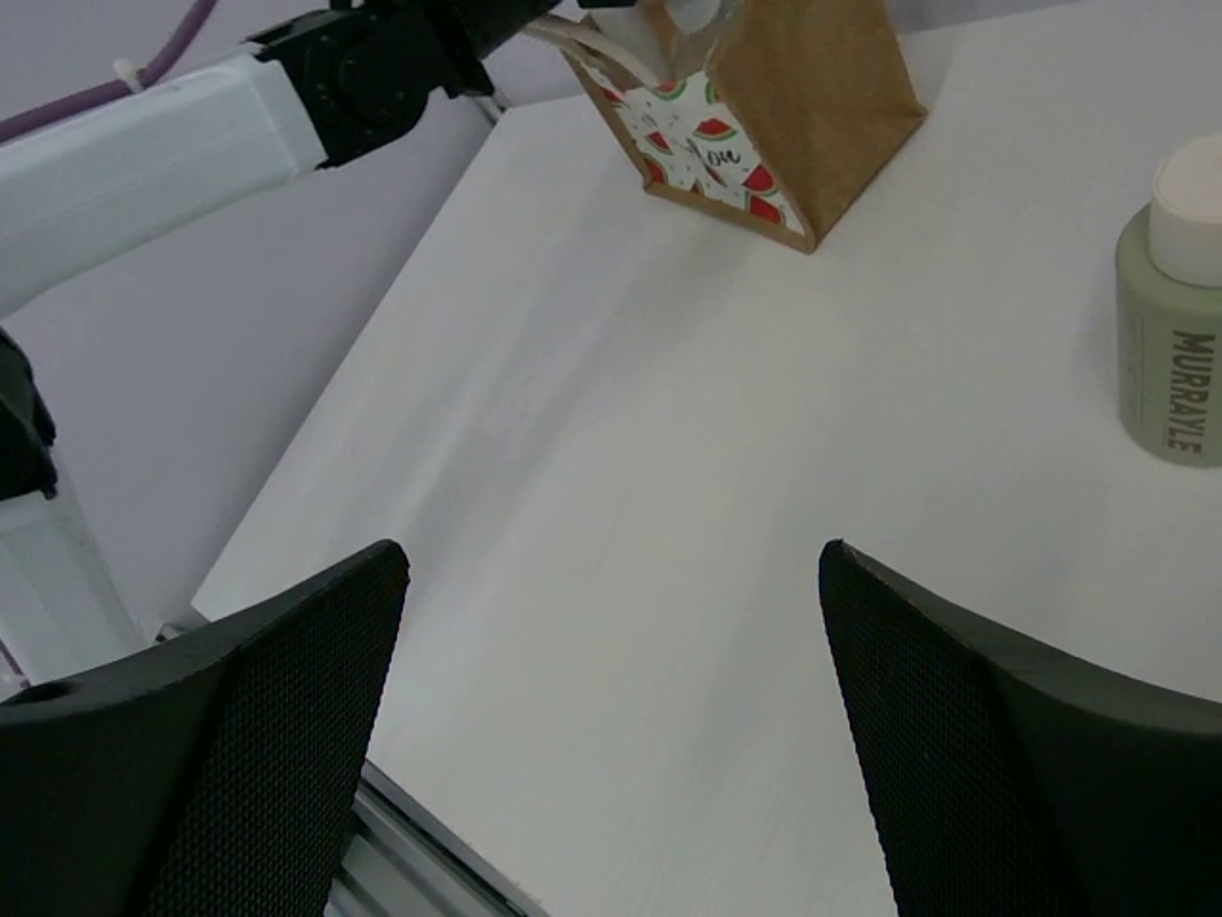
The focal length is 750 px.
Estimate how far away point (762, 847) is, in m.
0.370
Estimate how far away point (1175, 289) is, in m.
0.276
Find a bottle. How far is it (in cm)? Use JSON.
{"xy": [1169, 249], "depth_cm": 26.9}
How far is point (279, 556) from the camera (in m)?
0.725
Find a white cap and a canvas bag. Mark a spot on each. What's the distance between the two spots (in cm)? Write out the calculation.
White cap: at (1186, 211), depth ≈ 25.4 cm
Canvas bag: at (787, 106), depth ≈ 48.5 cm
Difference in the image plane ≈ 16.9 cm
Depth difference = 48.5 − 25.4 = 23.1 cm
Straight-line distance = √(difference in the image plane² + depth difference²) = √(16.9² + 23.1²) = 28.6 cm
